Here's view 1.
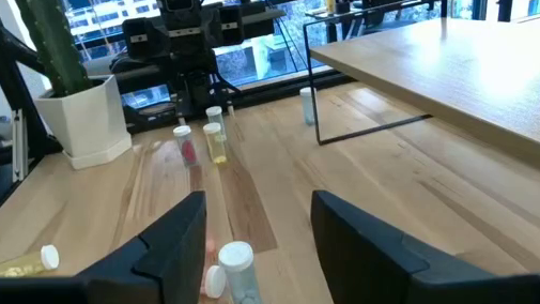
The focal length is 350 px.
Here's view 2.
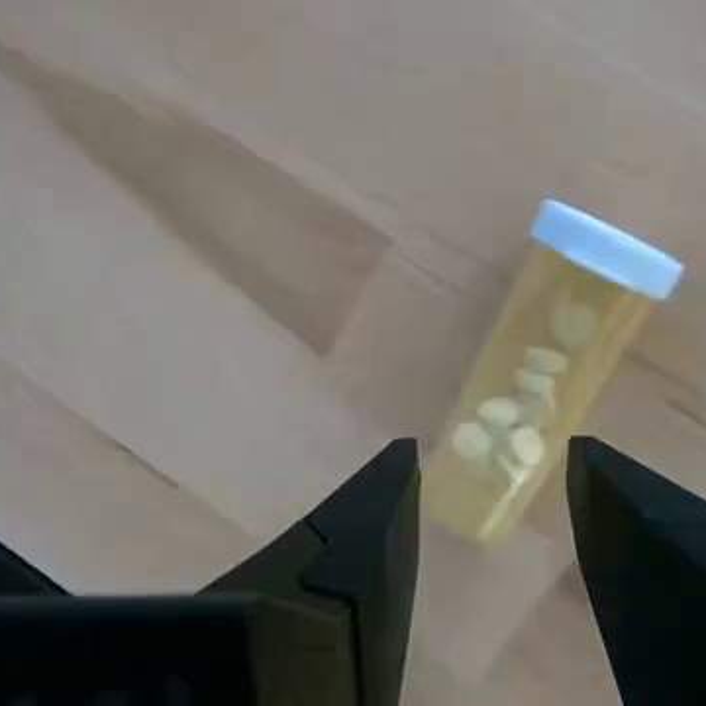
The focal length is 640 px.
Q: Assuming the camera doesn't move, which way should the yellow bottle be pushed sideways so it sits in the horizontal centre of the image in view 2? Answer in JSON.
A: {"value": "left"}
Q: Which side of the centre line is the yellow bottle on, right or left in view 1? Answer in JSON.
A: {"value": "left"}
